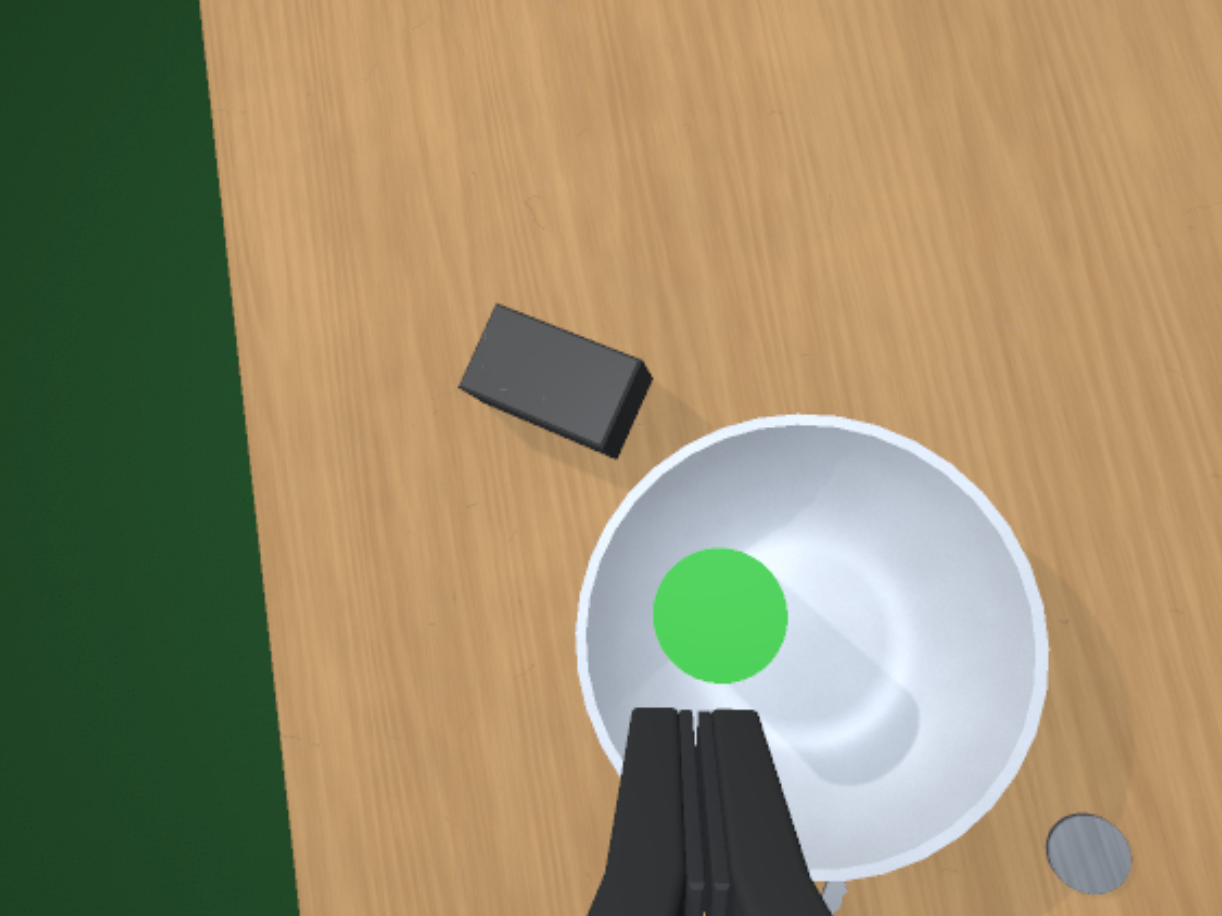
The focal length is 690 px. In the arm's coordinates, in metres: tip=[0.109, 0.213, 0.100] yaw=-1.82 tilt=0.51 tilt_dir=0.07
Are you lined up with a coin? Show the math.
Coin: pixel (1088, 854)
Going straight down, the gripper lands at: (724, 675)
Error right in the picture ≈ 0.096 m
Error up in the picture ≈ -0.050 m
Picture right, in the arm's axes = (cos(yaw), sin(yaw)) = (cos(-1.82), sin(-1.82)) = (-0.247, -0.969)
Picture up, in the arm's axes = (-sin(yaw), cos(yaw)) = (0.969, -0.247)
Move = error right × picture right + error up × picture up = 0.096 × (-0.247, -0.969) + (-0.050) × (0.969, -0.247) = (-0.072, -0.081) m
New position = tip + move = (0.109, 0.213) + (-0.072, -0.081) = (0.037, 0.132) m
Length of the move = √((-0.072)² + (-0.081)²) = 0.108 m
Lined up (within 0.02 m)? 0.108 ≥ 0.02, so no
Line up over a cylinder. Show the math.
Cylinder: pixel (719, 615)
Going straight down, the gripper lands at: (724, 675)
Error right in the picture ≈ -0.002 m
Error up in the picture ≈ 0.014 m
Picture right, in the arm's axes = (cos(yaw), sin(yaw)) = (cos(-1.82), sin(-1.82)) = (-0.247, -0.969)
Picture up, in the arm's axes = (-sin(yaw), cos(yaw)) = (0.969, -0.247)
Move = error right × picture right + error up × picture up = -0.002 × (-0.247, -0.969) + 0.014 × (0.969, -0.247) = (0.014, -0.002) m
New position = tip + move = (0.109, 0.213) + (0.014, -0.002) = (0.123, 0.211) m
Length of the move = √(0.014² + (-0.002)²) = 0.014 m
Lined up already (within 0.02 m)? 0.014 < 0.02, so yes
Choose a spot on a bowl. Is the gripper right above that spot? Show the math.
Bowl: pixel (871, 634)
Going straight down, the gripper lands at: (724, 675)
Error right in the picture ≈ 0.040 m
Error up in the picture ≈ 0.008 m
Picture right, in the arm's axes = (cos(yaw), sin(yaw)) = (cos(-1.82), sin(-1.82)) = (-0.247, -0.969)
Picture up, in the arm's axes = (-sin(yaw), cos(yaw)) = (0.969, -0.247)
Move = error right × picture right + error up × picture up = 0.040 × (-0.247, -0.969) + 0.008 × (0.969, -0.247) = (-0.002, -0.041) m
New position = tip + move = (0.109, 0.213) + (-0.002, -0.041) = (0.107, 0.172) m
Length of the move = √((-0.002)² + (-0.041)²) = 0.041 m
Lined up (within 0.02 m)? 0.041 ≥ 0.02, so no
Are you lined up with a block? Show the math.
Block: pixel (556, 380)
Going straight down, the gripper lands at: (724, 675)
Error right in the picture ≈ -0.053 m
Error up in the picture ≈ 0.082 m
Picture right, in the arm's axes = (cos(yaw), sin(yaw)) = (cos(-1.82), sin(-1.82)) = (-0.247, -0.969)
Picture up, in the arm's axes = (-sin(yaw), cos(yaw)) = (0.969, -0.247)
Move = error right × picture right + error up × picture up = -0.053 × (-0.247, -0.969) + 0.082 × (0.969, -0.247) = (0.093, 0.031) m
New position = tip + move = (0.109, 0.213) + (0.093, 0.031) = (0.202, 0.244) m
Length of the move = √(0.093² + 0.031²) = 0.098 m
Lined up (within 0.02 m)? 0.098 ≥ 0.02, so no
